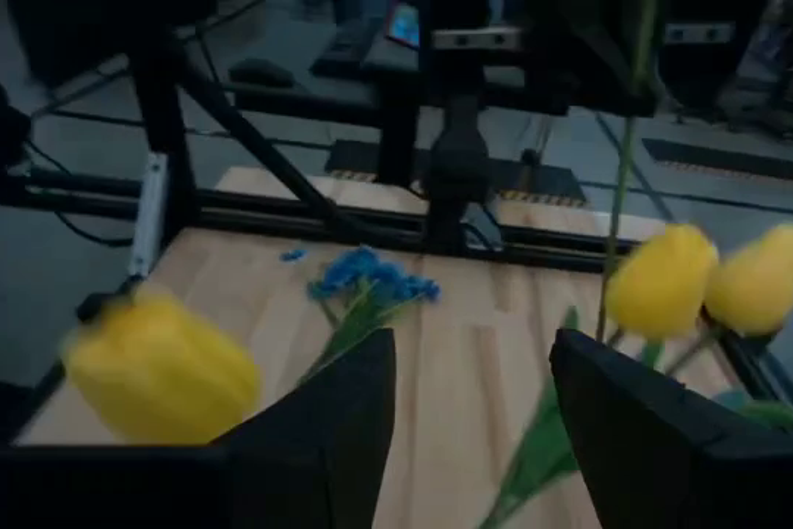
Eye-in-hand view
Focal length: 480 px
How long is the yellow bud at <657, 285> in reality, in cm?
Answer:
about 4.3 centimeters
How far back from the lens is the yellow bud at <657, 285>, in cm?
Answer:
about 17.3 centimeters
